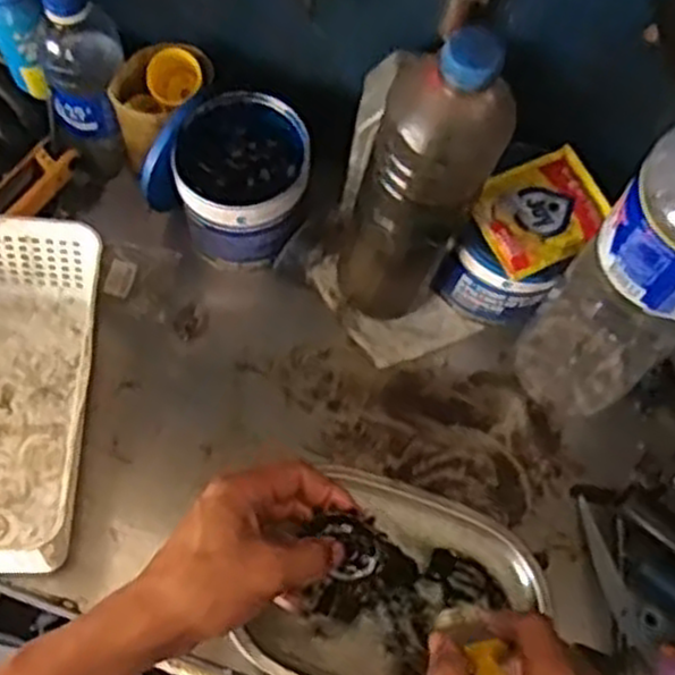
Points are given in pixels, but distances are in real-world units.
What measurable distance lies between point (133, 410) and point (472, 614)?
28.8 cm

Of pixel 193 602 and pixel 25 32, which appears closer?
pixel 193 602

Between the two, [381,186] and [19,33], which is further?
[19,33]

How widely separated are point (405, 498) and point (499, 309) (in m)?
0.16

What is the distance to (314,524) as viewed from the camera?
1.662 feet

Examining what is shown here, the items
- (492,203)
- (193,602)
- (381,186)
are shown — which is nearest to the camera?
(193,602)

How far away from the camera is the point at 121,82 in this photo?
2.167 feet

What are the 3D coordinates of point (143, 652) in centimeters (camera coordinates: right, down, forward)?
(-9.9, 16.2, 42.8)

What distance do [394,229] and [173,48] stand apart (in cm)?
22.9

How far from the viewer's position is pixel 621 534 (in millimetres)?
636

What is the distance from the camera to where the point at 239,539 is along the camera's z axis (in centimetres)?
45.3

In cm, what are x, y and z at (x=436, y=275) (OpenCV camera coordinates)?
(7.7, -4.8, 69.5)

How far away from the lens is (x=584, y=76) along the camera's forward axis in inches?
24.28

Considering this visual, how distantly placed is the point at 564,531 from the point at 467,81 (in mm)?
339

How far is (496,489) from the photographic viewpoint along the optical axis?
651 millimetres

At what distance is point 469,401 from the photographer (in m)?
0.68

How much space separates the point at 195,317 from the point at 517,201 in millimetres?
259

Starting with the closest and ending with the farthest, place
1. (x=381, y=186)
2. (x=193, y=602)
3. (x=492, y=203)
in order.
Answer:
(x=193, y=602) → (x=381, y=186) → (x=492, y=203)

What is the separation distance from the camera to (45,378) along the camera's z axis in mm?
642

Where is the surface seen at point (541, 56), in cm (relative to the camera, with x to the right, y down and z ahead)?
(13.5, -18.6, 60.2)

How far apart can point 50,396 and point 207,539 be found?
247mm

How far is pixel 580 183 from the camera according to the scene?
0.65m
